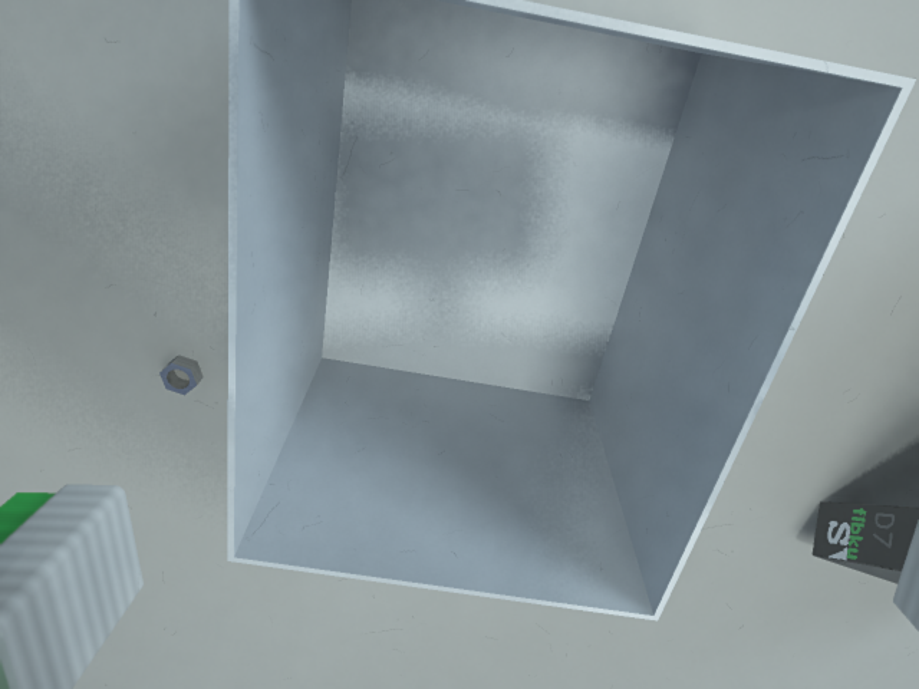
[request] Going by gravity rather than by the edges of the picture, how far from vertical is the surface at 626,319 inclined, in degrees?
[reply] 0
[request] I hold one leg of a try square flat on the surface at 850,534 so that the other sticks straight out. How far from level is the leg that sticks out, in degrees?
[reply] 0
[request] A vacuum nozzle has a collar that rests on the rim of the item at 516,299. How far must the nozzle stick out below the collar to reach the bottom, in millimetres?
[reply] 102
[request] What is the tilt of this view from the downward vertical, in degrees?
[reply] 28
